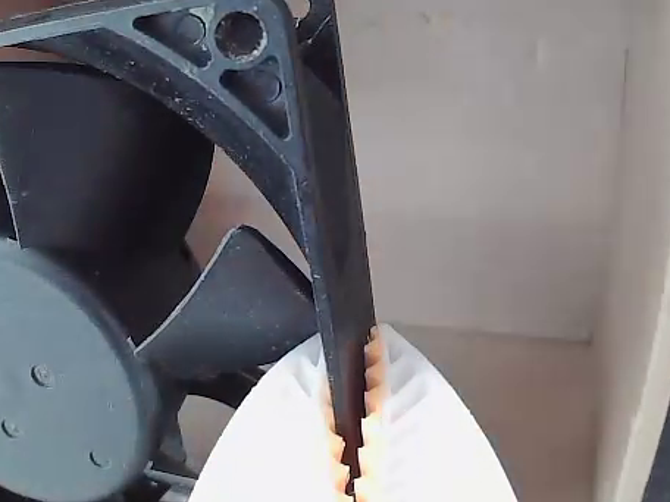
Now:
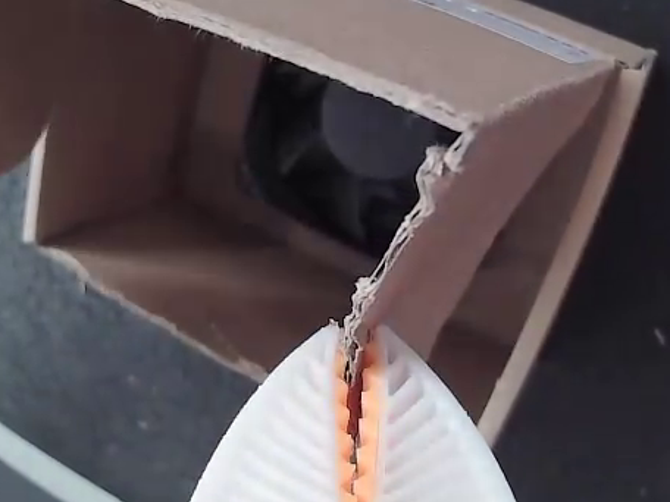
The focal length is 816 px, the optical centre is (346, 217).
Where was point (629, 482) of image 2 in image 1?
out of view
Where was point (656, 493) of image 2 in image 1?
out of view
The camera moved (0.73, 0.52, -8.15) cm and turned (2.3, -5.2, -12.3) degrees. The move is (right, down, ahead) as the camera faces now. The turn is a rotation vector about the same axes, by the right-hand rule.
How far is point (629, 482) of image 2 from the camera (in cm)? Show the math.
In image 1: out of view, so can't triangulate
Estimated depth ≈ 29.2 cm
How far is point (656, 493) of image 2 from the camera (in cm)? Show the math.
In image 1: out of view, so can't triangulate
Estimated depth ≈ 28.8 cm
